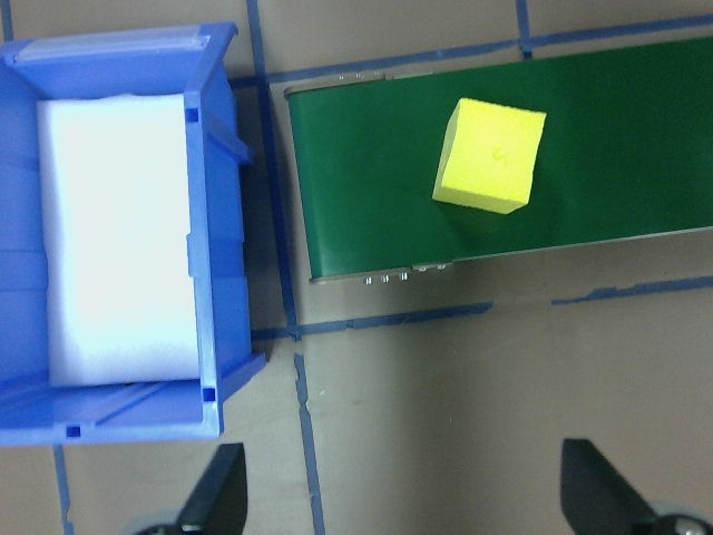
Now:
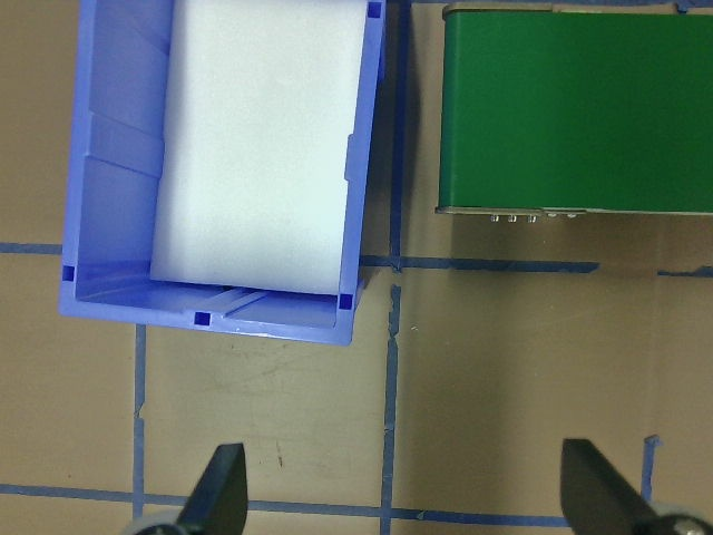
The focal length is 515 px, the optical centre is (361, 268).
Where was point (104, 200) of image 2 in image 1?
out of view
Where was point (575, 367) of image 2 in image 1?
[486, 408]
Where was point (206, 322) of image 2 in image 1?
[77, 435]
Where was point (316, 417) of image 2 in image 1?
hidden
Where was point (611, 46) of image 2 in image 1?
[447, 101]
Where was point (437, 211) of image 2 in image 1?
[310, 282]
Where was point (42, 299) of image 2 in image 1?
out of view
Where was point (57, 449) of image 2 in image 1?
out of view
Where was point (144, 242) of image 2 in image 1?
[37, 354]
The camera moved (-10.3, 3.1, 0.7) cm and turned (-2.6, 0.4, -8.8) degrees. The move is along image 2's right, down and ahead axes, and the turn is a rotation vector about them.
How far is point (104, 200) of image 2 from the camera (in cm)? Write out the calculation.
Same point in image 1: out of view, so can't triangulate
Estimated depth ≈ 37.5 cm
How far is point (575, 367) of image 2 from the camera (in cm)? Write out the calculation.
Same point in image 1: (486, 408)
Lens distortion: small
Without the rotation = (486, 408) rotated by (2.6, -0.4, 8.8) degrees = (460, 400)
Shift in x = 460 - 575 = -115 px
Pixels from centre = 460 - 361 = 99 px
Depth = (focal length × move right - pixels from centre × move ahead) / shift = (515 × (-10.3) - 99 × 0.7) / (-115) = (-5304.5 - 69.3) / (-115) = -5373.8 / (-115) = 46.7 cm
